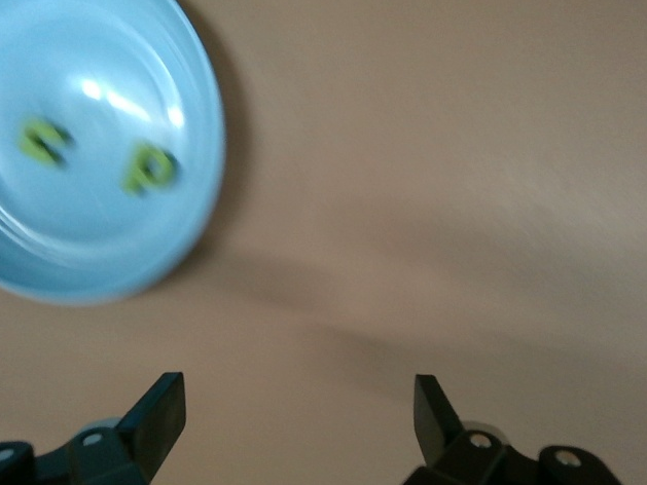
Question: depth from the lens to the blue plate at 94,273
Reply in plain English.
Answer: About 244 mm.

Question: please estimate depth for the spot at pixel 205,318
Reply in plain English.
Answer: Close to 260 mm.

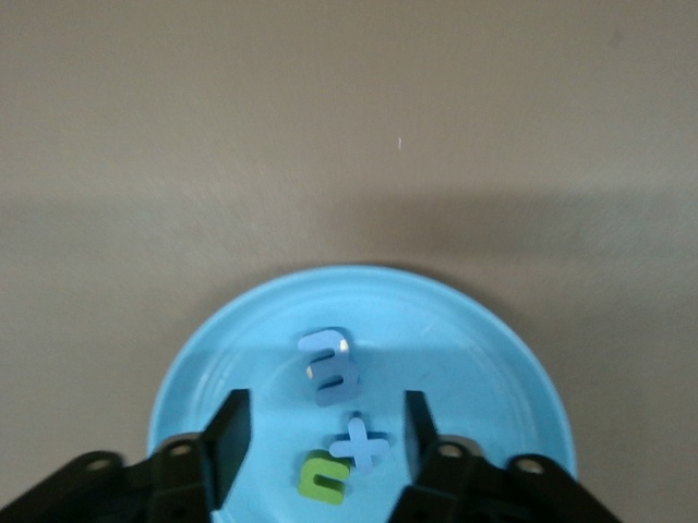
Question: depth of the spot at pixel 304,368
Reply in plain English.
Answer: About 215 mm.

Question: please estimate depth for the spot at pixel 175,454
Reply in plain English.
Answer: Close to 111 mm.

